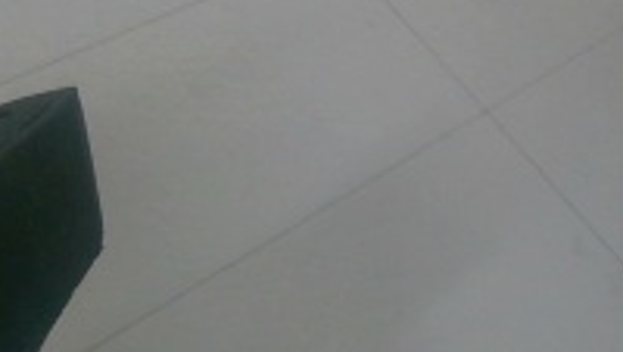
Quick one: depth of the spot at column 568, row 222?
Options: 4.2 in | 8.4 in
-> 8.4 in
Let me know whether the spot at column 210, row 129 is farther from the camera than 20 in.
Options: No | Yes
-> No
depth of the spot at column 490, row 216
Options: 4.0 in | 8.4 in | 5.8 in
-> 8.4 in
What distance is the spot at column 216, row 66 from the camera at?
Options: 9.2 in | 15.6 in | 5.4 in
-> 9.2 in
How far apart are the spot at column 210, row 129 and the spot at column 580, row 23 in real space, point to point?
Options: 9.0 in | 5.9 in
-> 5.9 in
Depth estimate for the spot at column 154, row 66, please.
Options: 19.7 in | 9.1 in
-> 9.1 in
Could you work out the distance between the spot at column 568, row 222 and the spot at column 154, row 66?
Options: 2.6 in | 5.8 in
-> 5.8 in
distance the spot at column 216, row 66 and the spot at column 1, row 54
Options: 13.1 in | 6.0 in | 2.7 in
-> 2.7 in
